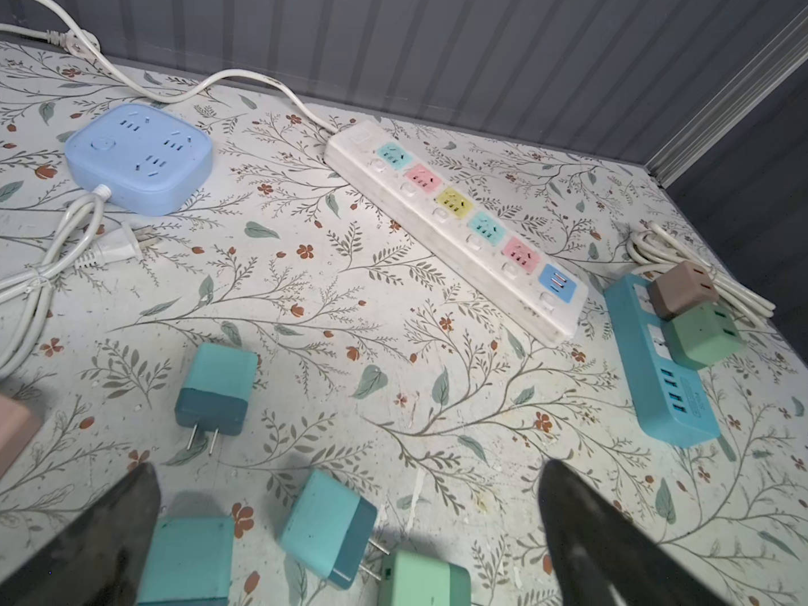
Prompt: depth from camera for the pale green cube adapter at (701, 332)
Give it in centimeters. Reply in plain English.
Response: In camera coordinates, the pale green cube adapter at (701, 332) has a depth of 33.8 centimeters.

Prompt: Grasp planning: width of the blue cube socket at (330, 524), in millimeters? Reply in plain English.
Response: Measured across, the blue cube socket at (330, 524) comes to 44 millimeters.

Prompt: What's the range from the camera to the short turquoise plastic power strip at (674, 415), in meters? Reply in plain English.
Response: From the viewpoint of this photo, the short turquoise plastic power strip at (674, 415) is 0.319 meters away.

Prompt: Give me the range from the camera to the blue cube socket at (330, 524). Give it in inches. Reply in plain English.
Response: From the lens, the blue cube socket at (330, 524) is about 8.4 inches away.

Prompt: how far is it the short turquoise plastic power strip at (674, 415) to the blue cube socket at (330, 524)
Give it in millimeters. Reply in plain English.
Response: A straight line from the short turquoise plastic power strip at (674, 415) to the blue cube socket at (330, 524) would be 303 millimeters long.

